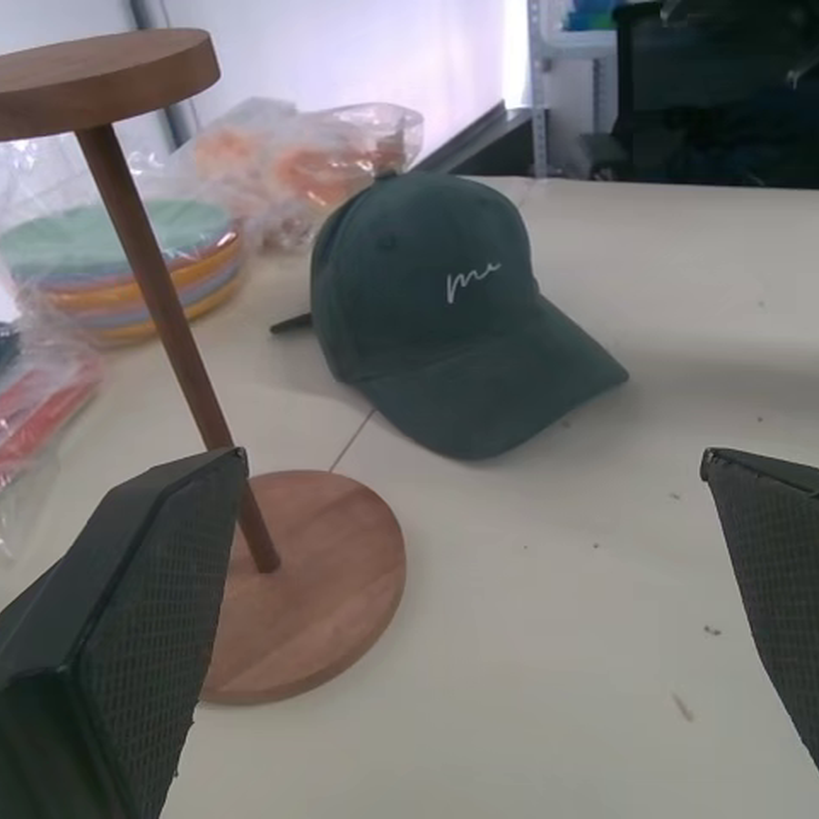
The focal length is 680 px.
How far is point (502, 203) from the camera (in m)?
0.485
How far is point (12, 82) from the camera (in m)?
0.172
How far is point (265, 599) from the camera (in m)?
0.326
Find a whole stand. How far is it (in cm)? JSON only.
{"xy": [173, 321], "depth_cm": 25.2}
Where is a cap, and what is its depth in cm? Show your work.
Pixel: (449, 318)
Edge pixels: (345, 385), (532, 259)
Span in pixels = sqrt((532 - 345)^2 + (385 - 259)^2) = 225 px
Physical span: about 16.1 cm
Depth = focal length * physical span / span in pixels = 680 * 16.1 / 225 = 48.7 cm
